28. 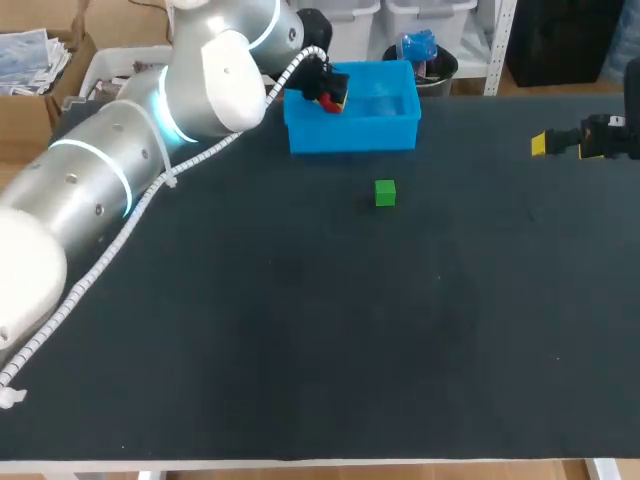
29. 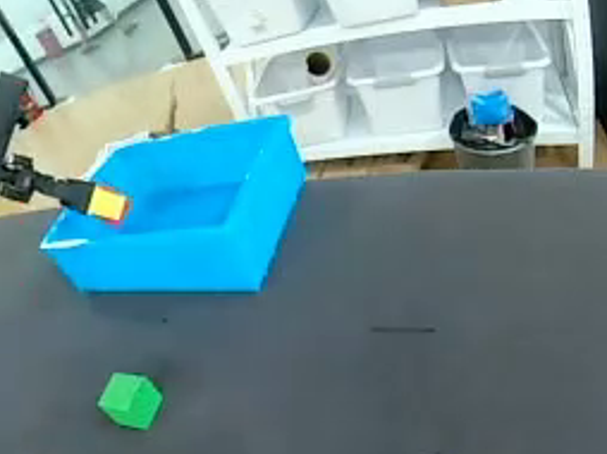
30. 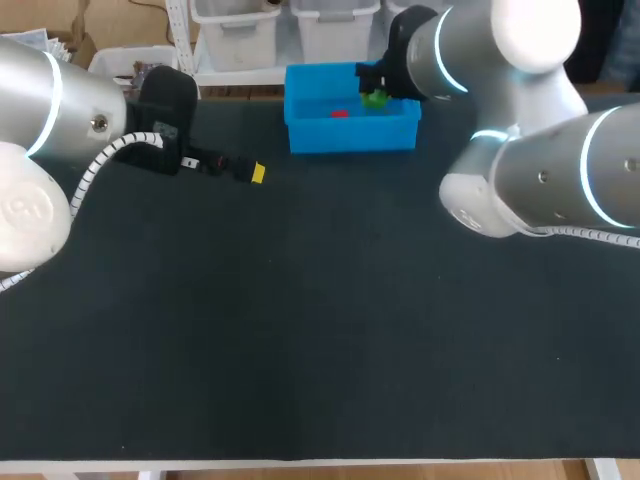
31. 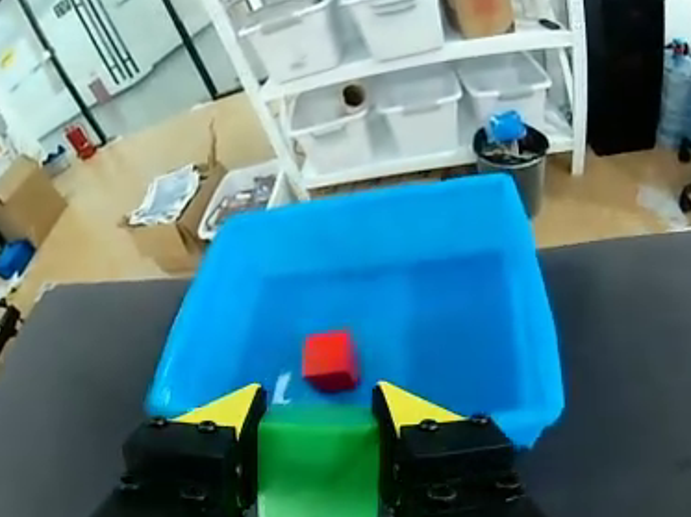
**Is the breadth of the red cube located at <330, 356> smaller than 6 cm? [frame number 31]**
Yes.

